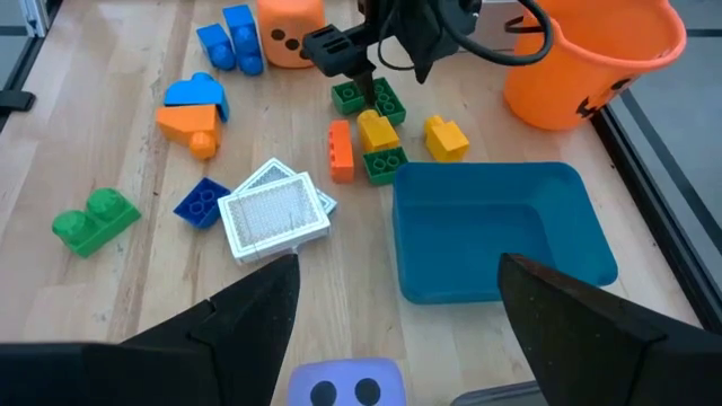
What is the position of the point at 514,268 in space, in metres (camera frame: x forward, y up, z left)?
(0.095, -0.017, -0.040)

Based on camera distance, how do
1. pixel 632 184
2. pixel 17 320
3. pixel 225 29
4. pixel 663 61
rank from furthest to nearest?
pixel 225 29
pixel 632 184
pixel 663 61
pixel 17 320

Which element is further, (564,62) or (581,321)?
(564,62)

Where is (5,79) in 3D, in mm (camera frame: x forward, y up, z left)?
(444, 155, 439)

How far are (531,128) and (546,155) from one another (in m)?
0.044

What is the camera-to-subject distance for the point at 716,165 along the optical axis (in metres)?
1.598

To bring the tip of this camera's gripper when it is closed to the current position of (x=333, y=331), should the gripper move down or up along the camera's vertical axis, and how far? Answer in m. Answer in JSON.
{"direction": "down", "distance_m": 0.095}

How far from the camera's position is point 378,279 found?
1.166 ft

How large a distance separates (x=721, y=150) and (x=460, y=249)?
200.9 centimetres

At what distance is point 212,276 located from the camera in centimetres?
34.4

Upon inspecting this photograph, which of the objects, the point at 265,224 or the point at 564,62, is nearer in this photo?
the point at 265,224

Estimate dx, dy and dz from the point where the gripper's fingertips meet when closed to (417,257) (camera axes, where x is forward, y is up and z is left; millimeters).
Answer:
(260, -34, -46)

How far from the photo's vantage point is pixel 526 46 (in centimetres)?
39.9

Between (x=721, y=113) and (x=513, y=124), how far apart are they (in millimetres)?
2054

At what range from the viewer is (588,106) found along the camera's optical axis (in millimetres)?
406

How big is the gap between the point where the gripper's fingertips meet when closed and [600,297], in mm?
52

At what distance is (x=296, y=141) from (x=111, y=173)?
202 millimetres

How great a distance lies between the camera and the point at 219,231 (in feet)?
1.204

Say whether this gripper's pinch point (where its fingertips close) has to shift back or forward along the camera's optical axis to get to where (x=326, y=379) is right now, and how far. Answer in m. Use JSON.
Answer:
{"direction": "forward", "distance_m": 0.130}

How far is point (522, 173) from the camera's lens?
36.6cm

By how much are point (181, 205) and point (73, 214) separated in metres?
0.088

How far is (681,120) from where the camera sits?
5.646ft

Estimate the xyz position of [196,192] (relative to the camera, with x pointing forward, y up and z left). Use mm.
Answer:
(366, 13, 167)

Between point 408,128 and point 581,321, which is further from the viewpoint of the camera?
point 408,128

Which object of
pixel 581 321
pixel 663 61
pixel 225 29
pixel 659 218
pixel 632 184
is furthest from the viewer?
pixel 225 29

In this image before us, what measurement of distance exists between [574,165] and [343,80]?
0.312 m

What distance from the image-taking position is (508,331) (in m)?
0.339
